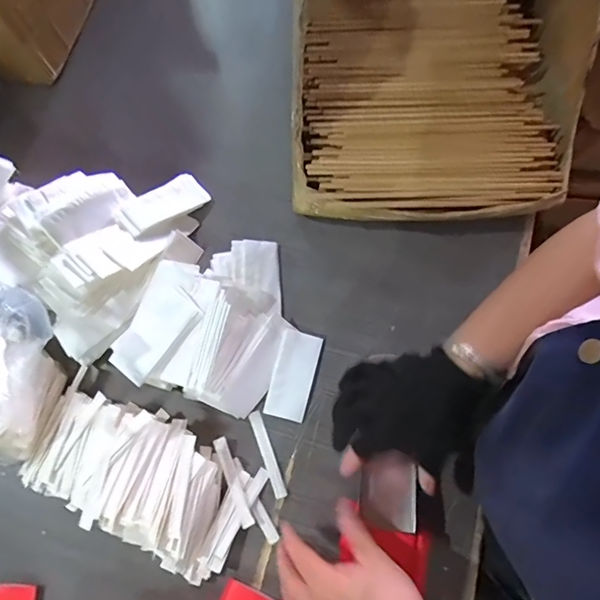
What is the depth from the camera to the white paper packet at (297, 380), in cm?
48.7
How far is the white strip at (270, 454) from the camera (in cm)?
46.6
